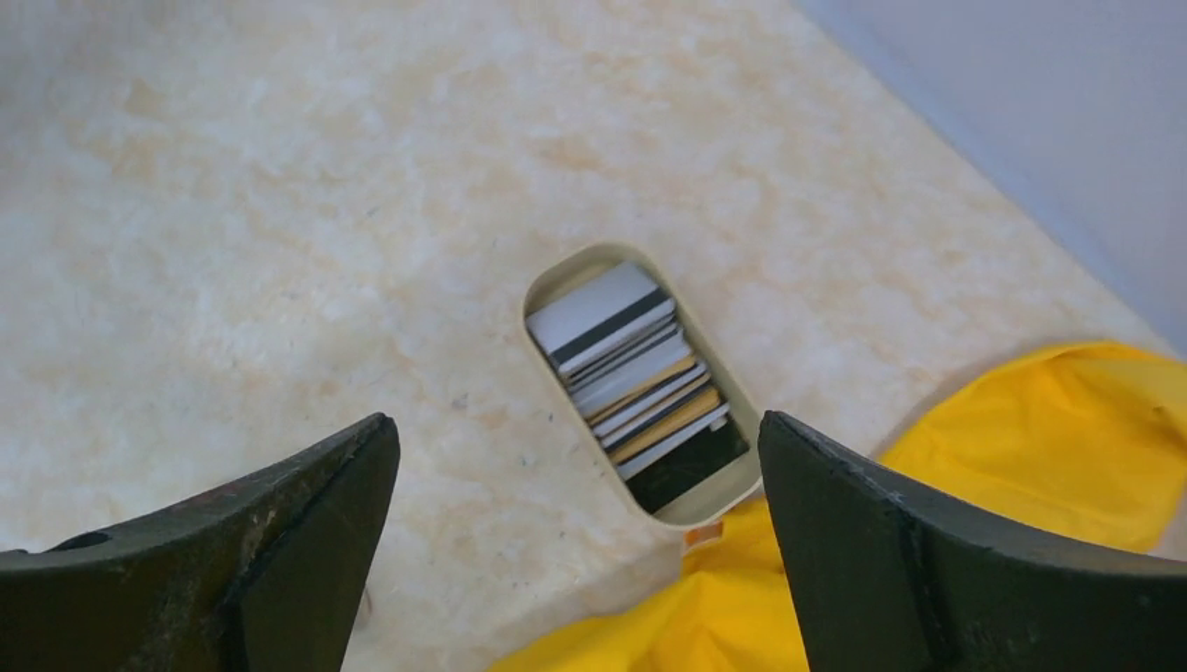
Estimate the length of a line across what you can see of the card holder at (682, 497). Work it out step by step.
Actual size ≈ 19.0 cm
Edge pixels: (561, 262), (724, 510)
Apparent size = √((724 − 561)² + (510 − 262)²) = 297 px
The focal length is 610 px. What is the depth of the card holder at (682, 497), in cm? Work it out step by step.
Distance from the camera = focal length × actual size / apparent size = 610 × 19.0 / 297 = 39.0 cm
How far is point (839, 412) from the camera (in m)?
0.43
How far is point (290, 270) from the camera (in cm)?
42.0
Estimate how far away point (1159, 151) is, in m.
0.41
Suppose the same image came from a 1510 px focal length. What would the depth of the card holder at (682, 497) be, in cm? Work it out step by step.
Distance from the camera = focal length × actual size / apparent size = 1510 × 19.0 / 297 = 96.6 cm
